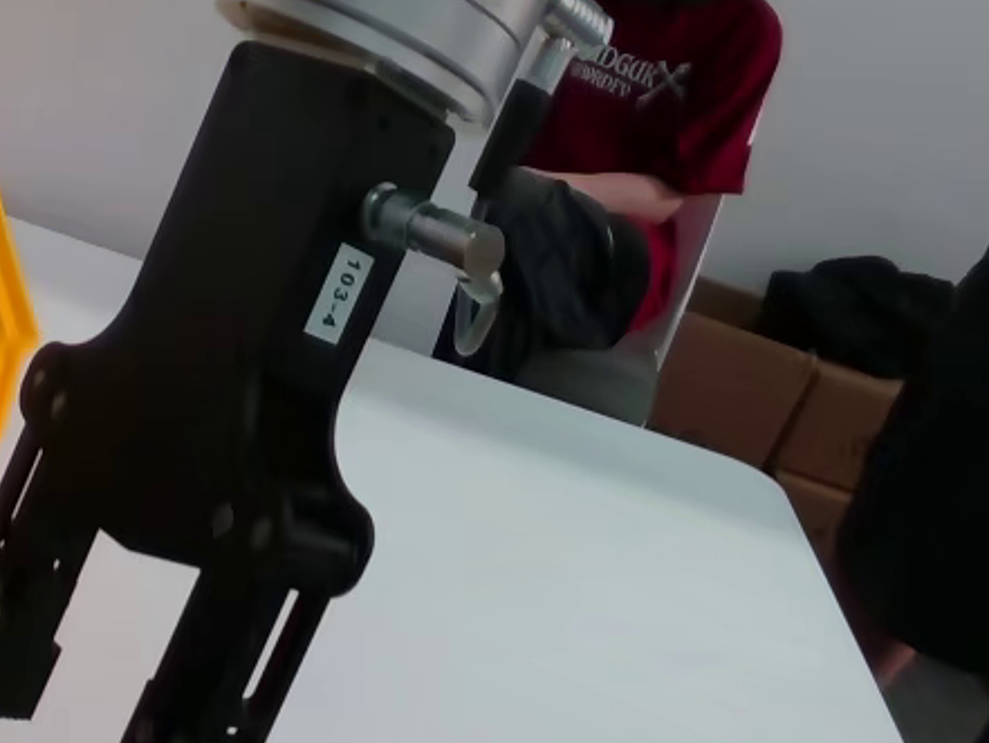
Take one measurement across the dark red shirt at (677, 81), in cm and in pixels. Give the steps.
True size ≈ 28.1 cm
Edges: (589, 60), (763, 102)
Size in the image = √((763 - 589)² + (102 - 60)²) = 179 px
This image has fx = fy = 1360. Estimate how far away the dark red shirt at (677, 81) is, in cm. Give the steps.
Distance = focal length × true size / size in the image = 1360 × 28.1 / 179 = 213.5 cm
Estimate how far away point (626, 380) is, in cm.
208.5
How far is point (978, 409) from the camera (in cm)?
133.8
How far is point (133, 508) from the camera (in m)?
0.250
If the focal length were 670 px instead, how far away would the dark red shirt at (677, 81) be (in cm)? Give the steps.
Distance = focal length × true size / size in the image = 670 × 28.1 / 179 = 105.2 cm
